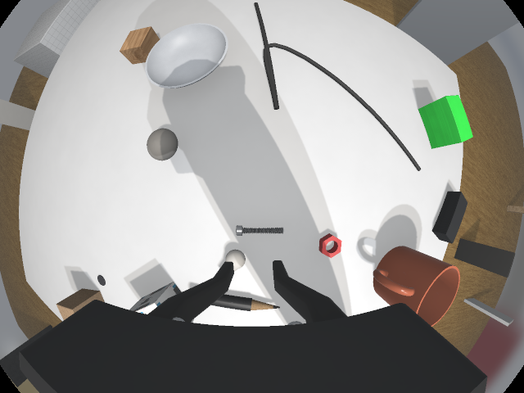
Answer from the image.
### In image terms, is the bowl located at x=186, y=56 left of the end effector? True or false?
true

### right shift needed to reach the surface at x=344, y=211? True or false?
true

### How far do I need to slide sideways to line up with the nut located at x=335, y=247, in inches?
right by 3.9

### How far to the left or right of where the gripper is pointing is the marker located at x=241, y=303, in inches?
left by 0.8

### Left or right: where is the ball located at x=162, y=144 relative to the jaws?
left

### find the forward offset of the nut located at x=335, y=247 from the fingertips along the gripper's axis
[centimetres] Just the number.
10.4

